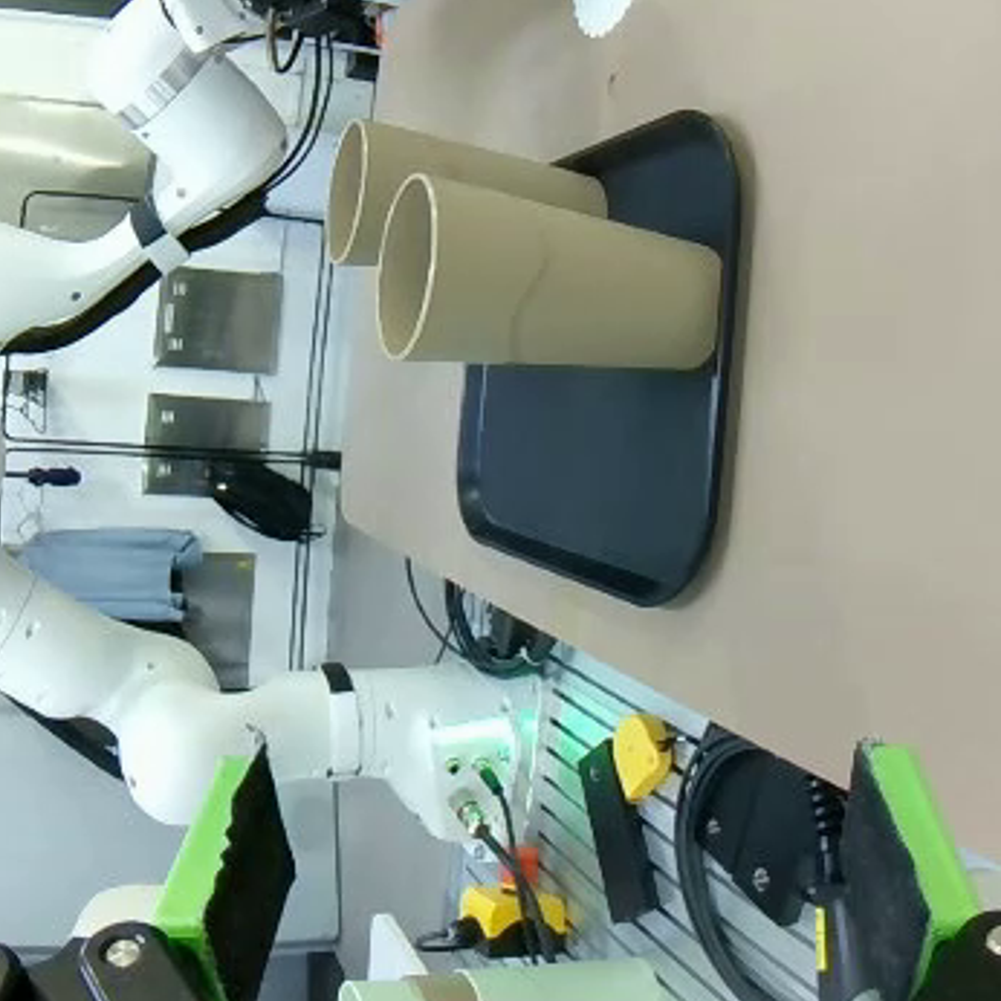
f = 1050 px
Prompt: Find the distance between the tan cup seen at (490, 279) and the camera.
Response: 17.5 inches

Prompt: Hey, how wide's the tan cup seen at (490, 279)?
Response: 2.8 inches

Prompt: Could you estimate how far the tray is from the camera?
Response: 24.9 inches

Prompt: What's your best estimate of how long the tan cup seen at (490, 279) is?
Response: 6.6 inches

